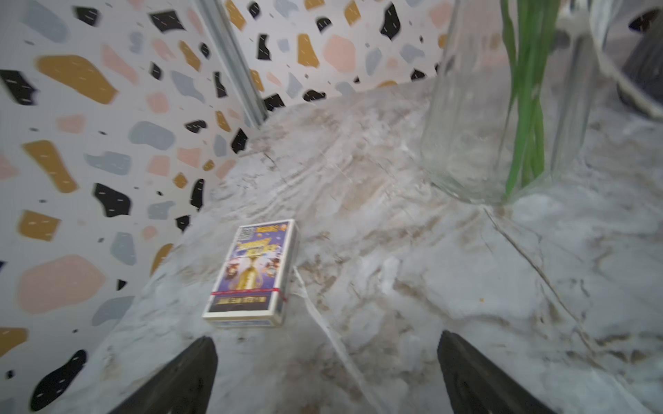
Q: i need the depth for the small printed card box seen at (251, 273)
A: About 0.197 m
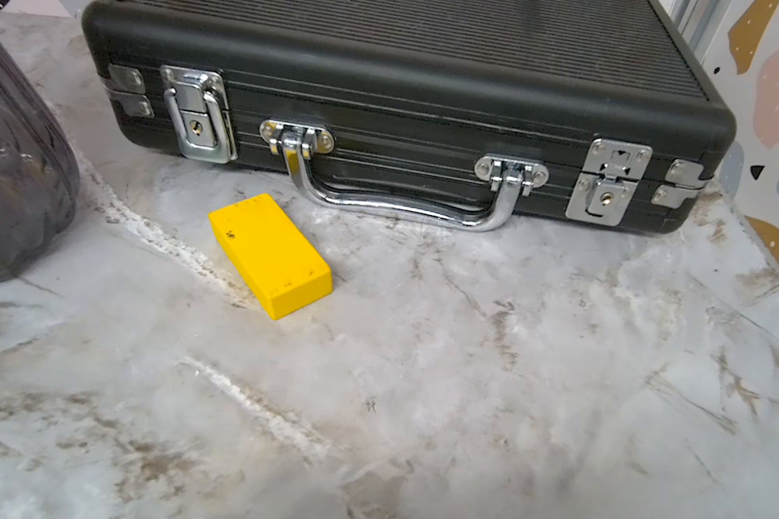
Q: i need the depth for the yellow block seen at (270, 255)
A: About 0.204 m
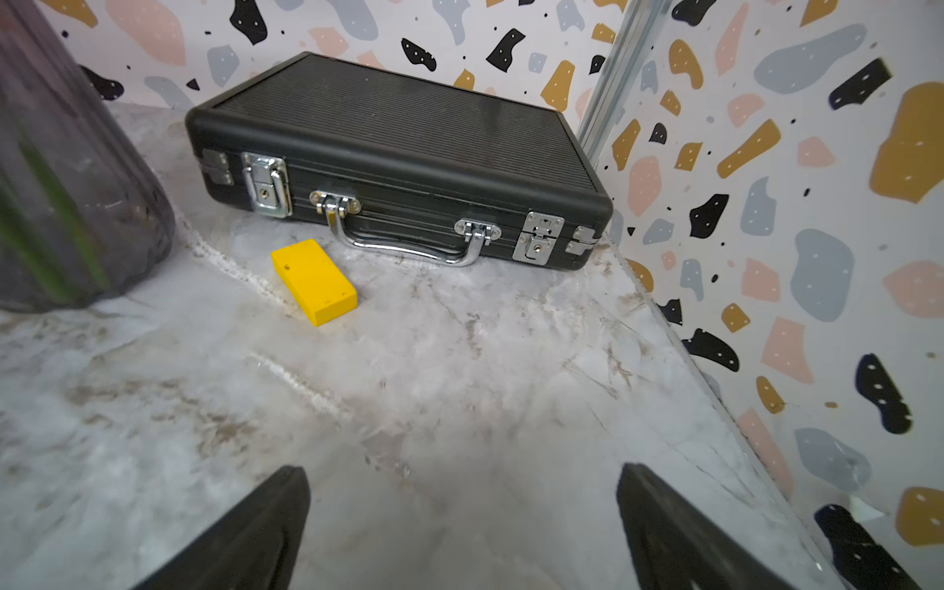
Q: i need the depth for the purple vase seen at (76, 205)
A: About 0.154 m
